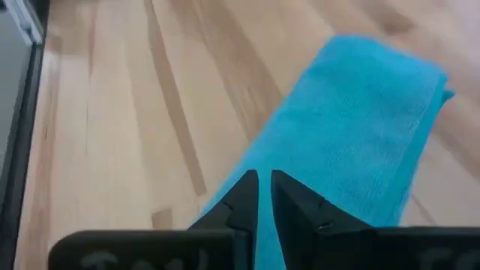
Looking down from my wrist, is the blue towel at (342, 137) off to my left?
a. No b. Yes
a. No
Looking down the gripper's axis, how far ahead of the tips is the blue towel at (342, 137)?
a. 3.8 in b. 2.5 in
b. 2.5 in
